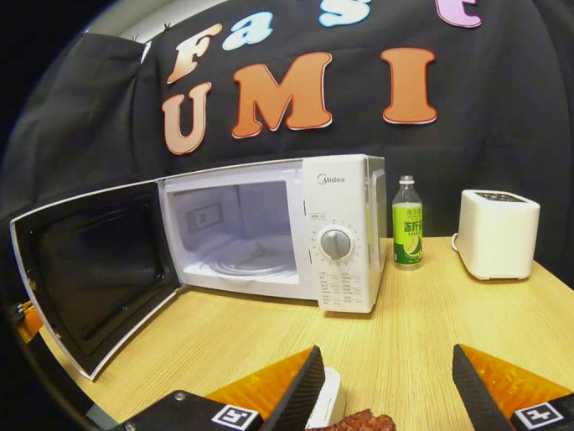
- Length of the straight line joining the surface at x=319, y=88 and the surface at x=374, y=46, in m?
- 0.222 meters.
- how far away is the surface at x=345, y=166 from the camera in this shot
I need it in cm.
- 30.1 centimeters.
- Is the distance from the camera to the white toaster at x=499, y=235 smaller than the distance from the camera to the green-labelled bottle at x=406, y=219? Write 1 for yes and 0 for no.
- 1
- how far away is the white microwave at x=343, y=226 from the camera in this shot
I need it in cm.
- 31.9 centimeters.
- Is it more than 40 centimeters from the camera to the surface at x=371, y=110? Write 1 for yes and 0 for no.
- 1
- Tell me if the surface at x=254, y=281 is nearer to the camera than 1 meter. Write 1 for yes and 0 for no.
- 1
